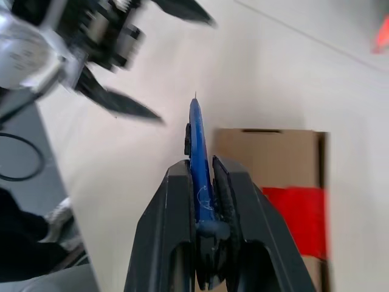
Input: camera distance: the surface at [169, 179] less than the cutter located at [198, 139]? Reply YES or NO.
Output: YES
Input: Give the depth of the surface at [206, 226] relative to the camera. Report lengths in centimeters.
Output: Close to 6.3 cm.
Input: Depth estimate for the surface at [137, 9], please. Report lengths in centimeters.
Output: Somewhere near 18.6 cm.
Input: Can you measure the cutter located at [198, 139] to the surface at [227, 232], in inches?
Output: Around 1.7 in, point to point.
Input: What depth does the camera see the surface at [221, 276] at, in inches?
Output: 2.5 in.
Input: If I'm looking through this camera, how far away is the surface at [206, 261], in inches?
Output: 2.4 in.
